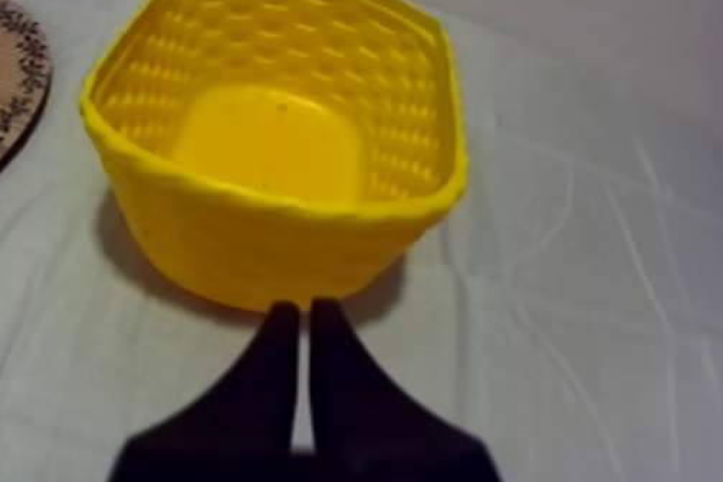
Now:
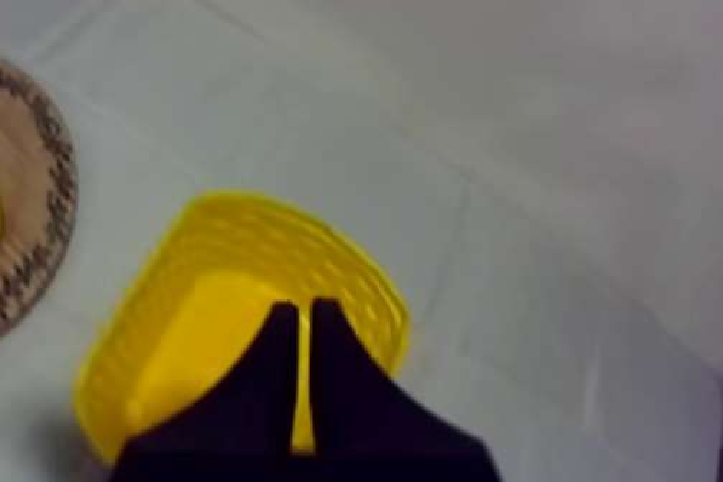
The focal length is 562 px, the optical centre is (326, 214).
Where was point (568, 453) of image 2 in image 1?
[658, 217]
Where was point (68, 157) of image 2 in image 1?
[35, 31]
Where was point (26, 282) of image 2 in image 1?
[5, 129]
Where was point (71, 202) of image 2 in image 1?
[45, 60]
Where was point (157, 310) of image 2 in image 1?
[163, 103]
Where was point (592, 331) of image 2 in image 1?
[618, 115]
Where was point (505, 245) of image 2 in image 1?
[498, 54]
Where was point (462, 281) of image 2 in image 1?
[472, 80]
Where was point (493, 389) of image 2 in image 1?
[553, 162]
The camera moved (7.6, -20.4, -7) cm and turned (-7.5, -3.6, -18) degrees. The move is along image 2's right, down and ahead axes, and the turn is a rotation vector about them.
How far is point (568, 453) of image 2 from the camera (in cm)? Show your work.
Match in image 1: (658, 217)
Lens distortion: too large to triangulate
Depth ≈ 50.5 cm
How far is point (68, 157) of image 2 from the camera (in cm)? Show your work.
Match in image 1: (35, 31)
Lens distortion: too large to triangulate
Depth ≈ 43.6 cm
